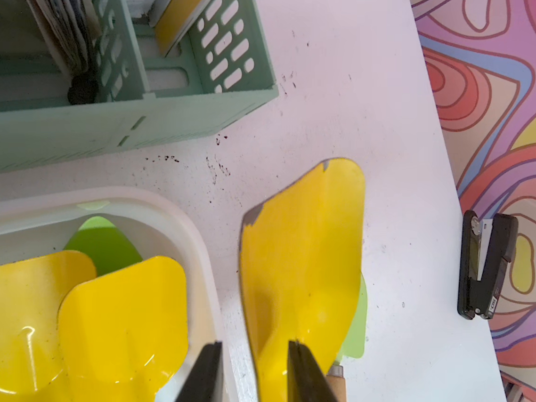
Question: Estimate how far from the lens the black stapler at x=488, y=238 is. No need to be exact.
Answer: about 48 cm

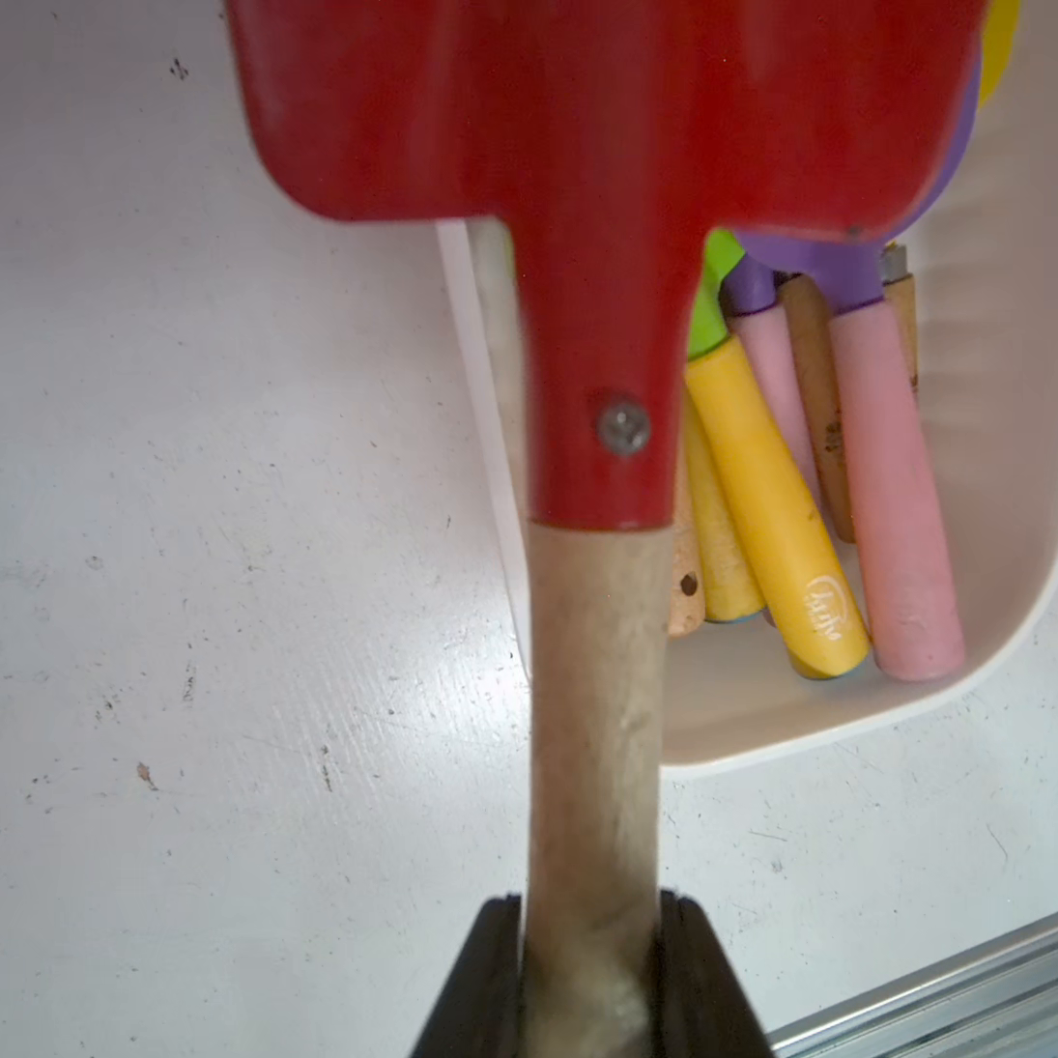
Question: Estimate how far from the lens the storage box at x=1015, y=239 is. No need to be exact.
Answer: about 18 cm

